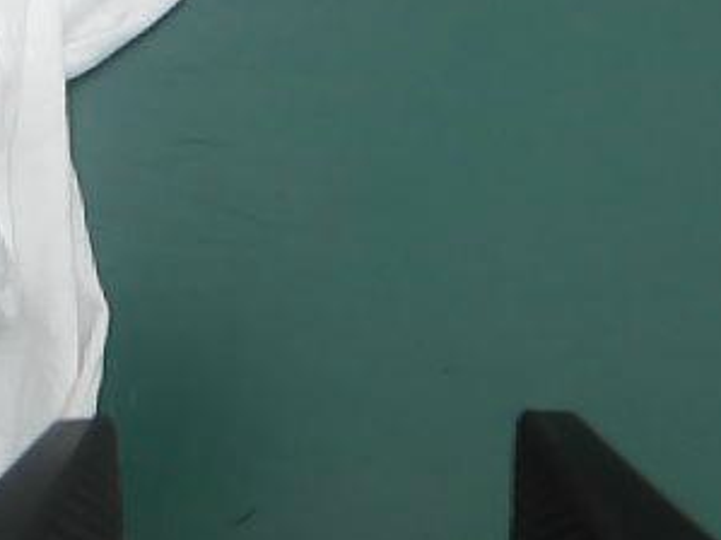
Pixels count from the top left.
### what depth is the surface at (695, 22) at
About 373 mm.

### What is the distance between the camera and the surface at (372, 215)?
About 347 mm.

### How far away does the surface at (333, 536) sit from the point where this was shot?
About 340 mm.

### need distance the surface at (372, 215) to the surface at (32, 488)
About 250 mm.

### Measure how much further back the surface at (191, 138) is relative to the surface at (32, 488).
About 235 mm.

